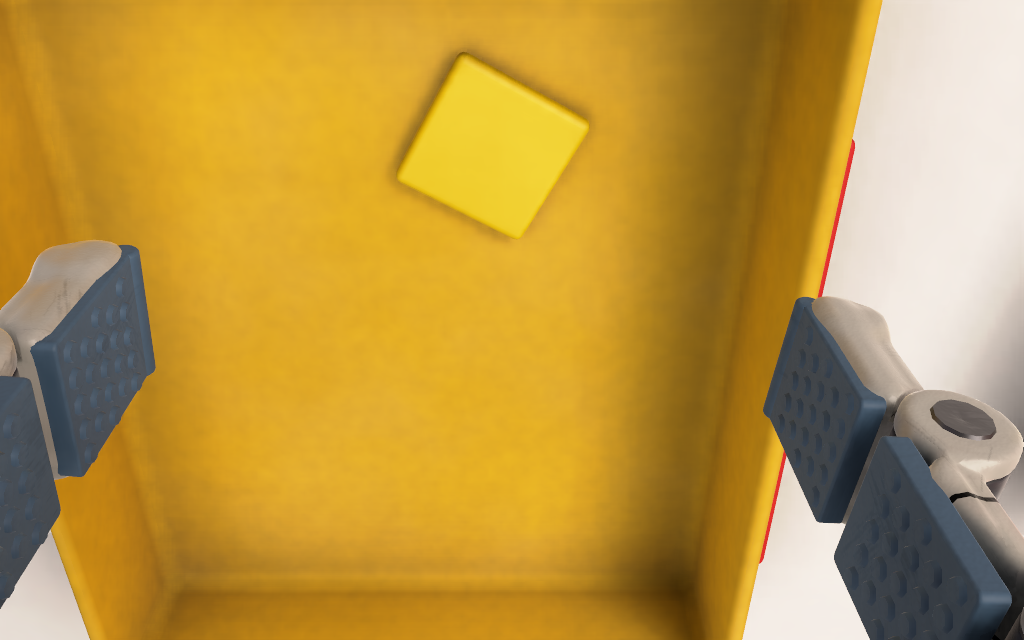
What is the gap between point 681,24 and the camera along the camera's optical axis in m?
0.199

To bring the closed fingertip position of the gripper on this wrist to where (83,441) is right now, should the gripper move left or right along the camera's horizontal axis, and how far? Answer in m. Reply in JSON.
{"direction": "left", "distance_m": 0.051}

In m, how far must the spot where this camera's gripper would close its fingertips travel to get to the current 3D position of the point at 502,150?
0.082

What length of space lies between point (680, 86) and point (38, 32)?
5.72 inches

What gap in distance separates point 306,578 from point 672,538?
11.9cm

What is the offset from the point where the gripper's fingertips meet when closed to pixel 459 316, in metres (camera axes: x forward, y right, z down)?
(0.099, -0.007, -0.004)

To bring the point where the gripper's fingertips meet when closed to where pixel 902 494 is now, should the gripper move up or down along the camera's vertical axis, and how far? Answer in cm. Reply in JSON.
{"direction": "down", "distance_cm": 1.7}

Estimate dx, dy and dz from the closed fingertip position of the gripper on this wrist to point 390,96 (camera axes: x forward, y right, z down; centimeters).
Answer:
(6.7, -2.2, -5.5)

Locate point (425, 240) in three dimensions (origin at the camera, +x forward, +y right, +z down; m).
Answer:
(0.227, -0.022, -0.020)

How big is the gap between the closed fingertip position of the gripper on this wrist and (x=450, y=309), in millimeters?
98

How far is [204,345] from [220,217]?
4.0 cm

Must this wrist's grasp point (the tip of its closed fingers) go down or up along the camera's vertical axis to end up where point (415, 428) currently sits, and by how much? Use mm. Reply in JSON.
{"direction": "down", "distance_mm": 28}

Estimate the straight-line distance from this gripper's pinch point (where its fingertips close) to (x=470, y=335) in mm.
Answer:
102

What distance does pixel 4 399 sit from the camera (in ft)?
0.329

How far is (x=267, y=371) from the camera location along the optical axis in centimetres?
24.7

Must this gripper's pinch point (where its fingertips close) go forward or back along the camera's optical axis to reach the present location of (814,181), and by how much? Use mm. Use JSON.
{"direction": "forward", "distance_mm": 38}

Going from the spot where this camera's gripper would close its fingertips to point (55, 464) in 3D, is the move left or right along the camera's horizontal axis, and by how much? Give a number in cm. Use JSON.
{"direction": "left", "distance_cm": 5.5}

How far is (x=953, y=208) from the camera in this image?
0.763ft

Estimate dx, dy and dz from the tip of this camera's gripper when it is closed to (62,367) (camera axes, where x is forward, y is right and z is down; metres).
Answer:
(-0.027, -0.050, 0.003)

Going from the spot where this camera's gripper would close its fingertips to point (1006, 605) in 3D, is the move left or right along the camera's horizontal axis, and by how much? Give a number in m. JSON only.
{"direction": "right", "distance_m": 0.056}
